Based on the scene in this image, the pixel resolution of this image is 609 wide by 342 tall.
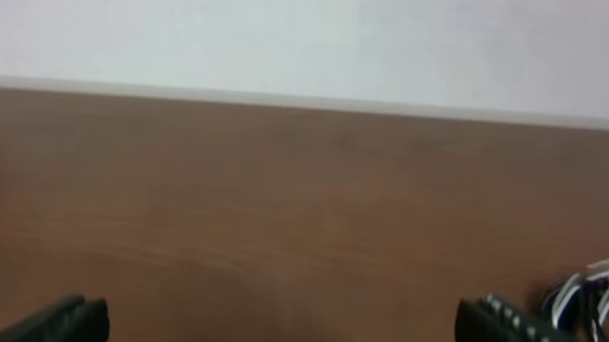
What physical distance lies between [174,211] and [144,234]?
40 mm

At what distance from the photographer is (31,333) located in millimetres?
65

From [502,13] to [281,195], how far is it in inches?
16.09

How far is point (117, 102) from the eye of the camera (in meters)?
0.595

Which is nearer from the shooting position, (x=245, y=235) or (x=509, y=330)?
(x=509, y=330)

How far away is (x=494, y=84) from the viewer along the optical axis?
606 mm

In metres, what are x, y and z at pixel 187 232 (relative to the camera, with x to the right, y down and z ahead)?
(-0.111, 0.058, 0.359)

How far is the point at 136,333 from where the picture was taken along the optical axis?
267mm

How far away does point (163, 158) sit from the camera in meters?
0.467

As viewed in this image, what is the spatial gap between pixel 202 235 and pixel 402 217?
0.667ft

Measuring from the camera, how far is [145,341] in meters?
0.262

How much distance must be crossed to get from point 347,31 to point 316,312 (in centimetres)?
41.5

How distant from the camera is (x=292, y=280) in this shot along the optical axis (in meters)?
0.321

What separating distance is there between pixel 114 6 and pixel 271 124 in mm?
283

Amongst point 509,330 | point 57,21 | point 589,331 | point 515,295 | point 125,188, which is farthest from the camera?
point 57,21

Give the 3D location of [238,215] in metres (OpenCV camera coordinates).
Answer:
(-0.067, 0.045, 0.386)

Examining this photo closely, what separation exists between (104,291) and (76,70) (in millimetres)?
446

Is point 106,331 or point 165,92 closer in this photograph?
point 106,331

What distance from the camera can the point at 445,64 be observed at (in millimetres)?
590

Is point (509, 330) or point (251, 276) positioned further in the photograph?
point (251, 276)

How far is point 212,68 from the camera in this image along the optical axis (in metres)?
0.596

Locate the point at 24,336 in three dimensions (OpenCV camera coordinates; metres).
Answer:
(-0.049, 0.029, 0.064)

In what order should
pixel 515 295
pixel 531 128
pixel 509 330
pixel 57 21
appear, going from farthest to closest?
pixel 531 128 → pixel 57 21 → pixel 515 295 → pixel 509 330
